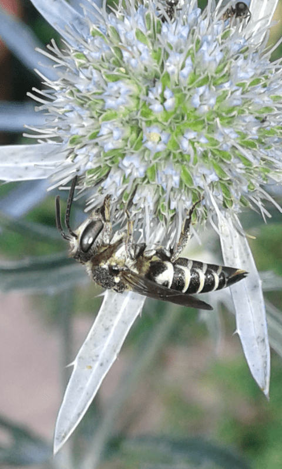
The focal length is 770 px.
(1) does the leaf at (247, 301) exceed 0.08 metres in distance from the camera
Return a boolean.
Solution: false
